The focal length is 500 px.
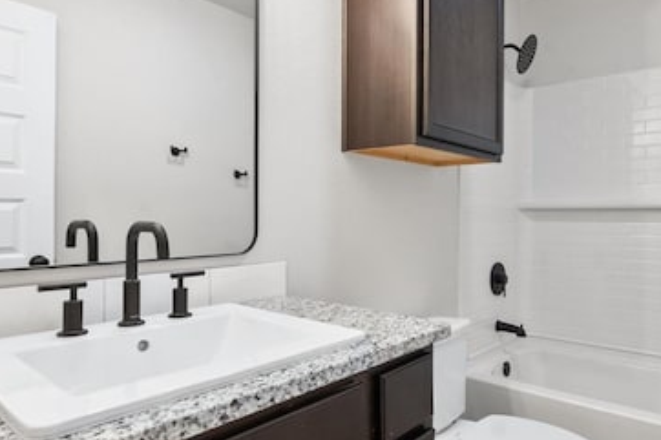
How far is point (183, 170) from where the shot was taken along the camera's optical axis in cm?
134

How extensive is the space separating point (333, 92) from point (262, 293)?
0.72 m

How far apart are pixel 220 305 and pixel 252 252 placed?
216 mm

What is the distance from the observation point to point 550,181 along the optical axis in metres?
2.83

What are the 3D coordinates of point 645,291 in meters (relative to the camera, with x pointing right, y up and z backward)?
(1.63, -0.37, -2.44)

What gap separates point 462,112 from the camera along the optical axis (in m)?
1.69

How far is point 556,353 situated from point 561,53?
1.69 m

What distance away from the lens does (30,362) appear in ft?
2.99

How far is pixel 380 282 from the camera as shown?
6.24 ft

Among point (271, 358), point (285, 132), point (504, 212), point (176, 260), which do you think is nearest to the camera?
point (271, 358)

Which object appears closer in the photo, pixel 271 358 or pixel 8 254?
pixel 271 358

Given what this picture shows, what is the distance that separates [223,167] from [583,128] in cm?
216

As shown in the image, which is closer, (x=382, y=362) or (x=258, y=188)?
(x=382, y=362)

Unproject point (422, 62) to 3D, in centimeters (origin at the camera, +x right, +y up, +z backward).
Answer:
(29, 48, -151)

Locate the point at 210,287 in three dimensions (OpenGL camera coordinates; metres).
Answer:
(-0.31, -0.18, -1.36)

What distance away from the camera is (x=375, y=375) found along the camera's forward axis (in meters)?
0.94

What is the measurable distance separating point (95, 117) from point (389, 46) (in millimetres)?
881

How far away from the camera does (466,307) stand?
7.85 feet

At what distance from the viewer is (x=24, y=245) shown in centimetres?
108

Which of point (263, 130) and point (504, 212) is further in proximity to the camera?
point (504, 212)

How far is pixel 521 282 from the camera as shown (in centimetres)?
287

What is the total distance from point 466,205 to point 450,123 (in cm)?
87

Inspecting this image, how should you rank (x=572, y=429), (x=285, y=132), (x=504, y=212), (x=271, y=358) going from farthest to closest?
(x=504, y=212), (x=572, y=429), (x=285, y=132), (x=271, y=358)
